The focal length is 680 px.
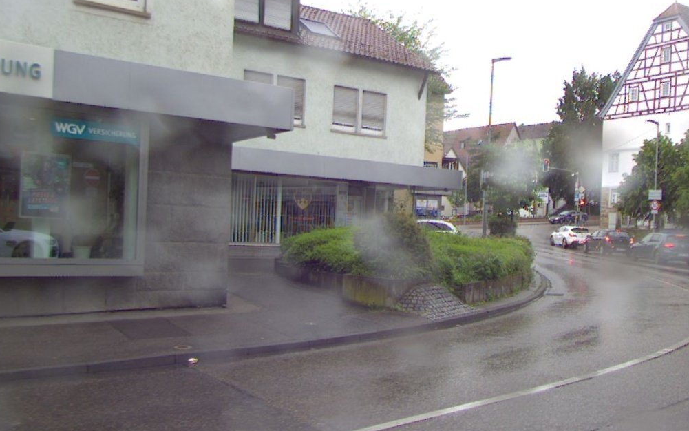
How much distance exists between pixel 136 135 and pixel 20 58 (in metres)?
1.82

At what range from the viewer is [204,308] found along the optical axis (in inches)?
423

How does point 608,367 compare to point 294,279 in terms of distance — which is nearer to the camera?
point 608,367

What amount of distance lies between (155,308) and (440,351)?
580cm

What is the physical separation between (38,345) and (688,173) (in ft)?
142

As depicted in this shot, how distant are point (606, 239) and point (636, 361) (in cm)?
3176

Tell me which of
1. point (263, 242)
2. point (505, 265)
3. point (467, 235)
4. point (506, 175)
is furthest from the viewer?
point (506, 175)

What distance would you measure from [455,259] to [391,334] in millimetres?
4980

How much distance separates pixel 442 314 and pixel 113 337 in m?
5.71

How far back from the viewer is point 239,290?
12580 mm

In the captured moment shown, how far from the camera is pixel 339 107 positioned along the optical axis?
2316 centimetres

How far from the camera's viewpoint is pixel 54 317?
9527mm

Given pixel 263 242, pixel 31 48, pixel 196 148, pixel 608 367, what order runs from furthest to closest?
1. pixel 263 242
2. pixel 196 148
3. pixel 31 48
4. pixel 608 367

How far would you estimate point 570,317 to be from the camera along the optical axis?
1218cm

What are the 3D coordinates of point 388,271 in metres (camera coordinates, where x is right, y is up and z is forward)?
(0.81, -1.00, 12.42)

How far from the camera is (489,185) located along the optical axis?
23.0 metres

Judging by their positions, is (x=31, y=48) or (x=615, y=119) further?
(x=615, y=119)

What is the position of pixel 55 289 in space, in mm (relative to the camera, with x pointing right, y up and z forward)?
(-4197, -1033, 9872)

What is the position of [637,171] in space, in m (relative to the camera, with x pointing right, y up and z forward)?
(22.23, 3.19, 51.27)

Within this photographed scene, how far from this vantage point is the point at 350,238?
13.3 meters

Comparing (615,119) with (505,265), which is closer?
(505,265)

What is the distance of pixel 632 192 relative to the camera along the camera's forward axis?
51.0 metres

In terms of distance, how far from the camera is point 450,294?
12976 mm
